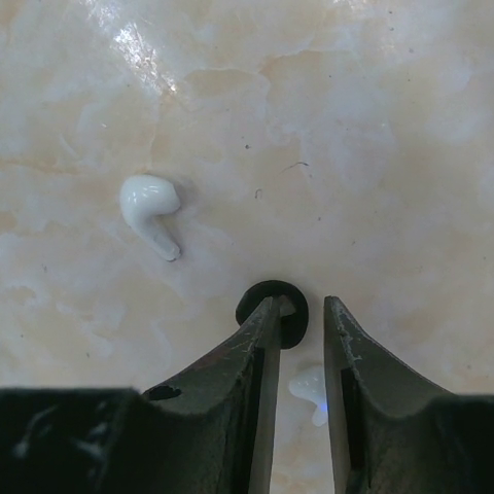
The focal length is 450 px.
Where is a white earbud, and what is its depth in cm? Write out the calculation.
Location: (147, 196)
Edge pixels: (150, 175), (150, 246)
Apparent size = 246 - 175 = 71 px
Physical size: about 2.4 cm
Depth = focal length * physical size / apparent size = 450 * 2.4 / 71 = 15.2 cm
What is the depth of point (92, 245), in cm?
16.0
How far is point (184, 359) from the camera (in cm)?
17.8
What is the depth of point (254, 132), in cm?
14.2
